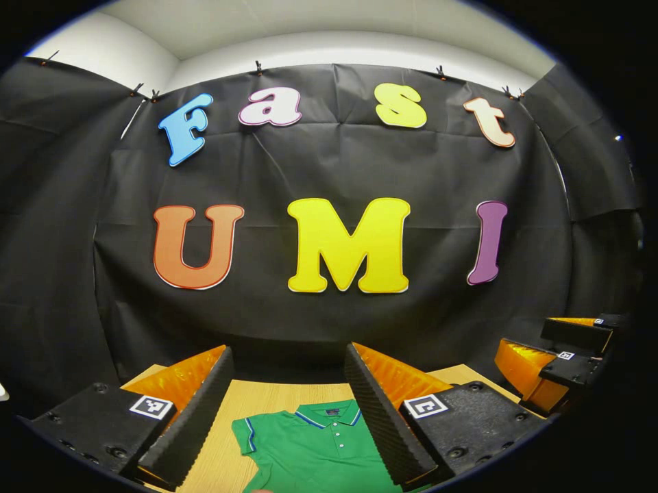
Q: For this image, determine the depth of the spot at pixel x=253, y=350. I need it in centimetres.
A: 53.0cm
Q: Distance between the spot at pixel x=325, y=323 and the spot at pixel x=253, y=350 please
I need it in centimetres.
A: 22.4cm
Q: The spot at pixel x=286, y=100 or the spot at pixel x=143, y=276, farther from camera?
A: the spot at pixel x=286, y=100
Q: How far from the spot at pixel x=171, y=144 is the spot at pixel x=412, y=177? I need it in centimetres.
A: 79.8cm
Q: does the spot at pixel x=443, y=228 sit further than 30cm away from the lens
Answer yes or no.
A: yes
Q: How far does the spot at pixel x=143, y=276 sit from the spot at pixel x=286, y=100? I need it in centimetres.
A: 78.3cm
